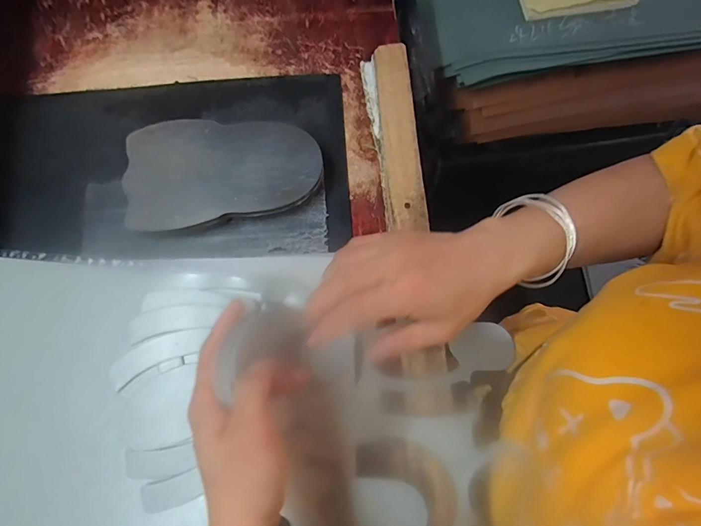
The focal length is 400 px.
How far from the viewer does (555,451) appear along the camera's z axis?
0.231 meters

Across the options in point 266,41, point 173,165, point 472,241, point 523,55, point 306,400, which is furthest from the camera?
point 523,55

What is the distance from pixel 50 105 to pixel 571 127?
919mm

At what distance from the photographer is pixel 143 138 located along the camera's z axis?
0.390m

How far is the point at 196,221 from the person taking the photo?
37.2cm

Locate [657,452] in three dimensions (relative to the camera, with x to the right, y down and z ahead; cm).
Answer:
(14.4, 8.9, 18.7)

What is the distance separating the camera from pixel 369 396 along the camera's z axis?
0.328 meters

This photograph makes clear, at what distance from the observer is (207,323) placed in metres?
0.323

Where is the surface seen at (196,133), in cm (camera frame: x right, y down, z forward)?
(-15.1, -12.7, 39.1)

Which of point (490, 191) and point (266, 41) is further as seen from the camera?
point (490, 191)

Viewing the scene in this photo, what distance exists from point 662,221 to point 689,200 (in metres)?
0.022

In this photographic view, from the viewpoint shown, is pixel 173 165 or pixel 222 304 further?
pixel 173 165

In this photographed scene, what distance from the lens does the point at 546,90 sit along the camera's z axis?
77.9cm

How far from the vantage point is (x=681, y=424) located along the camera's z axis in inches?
7.28

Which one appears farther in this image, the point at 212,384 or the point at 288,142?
the point at 288,142

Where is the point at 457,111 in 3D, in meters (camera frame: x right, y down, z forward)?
(0.219, -0.309, 0.814)

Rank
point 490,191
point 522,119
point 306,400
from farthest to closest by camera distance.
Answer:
1. point 490,191
2. point 522,119
3. point 306,400

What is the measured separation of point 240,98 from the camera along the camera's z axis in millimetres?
430

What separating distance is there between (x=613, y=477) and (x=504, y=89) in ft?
2.418

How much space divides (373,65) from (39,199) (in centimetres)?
36.9

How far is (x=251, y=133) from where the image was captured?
0.391m

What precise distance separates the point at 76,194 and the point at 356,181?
0.280m

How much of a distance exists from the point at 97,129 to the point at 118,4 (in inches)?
6.63
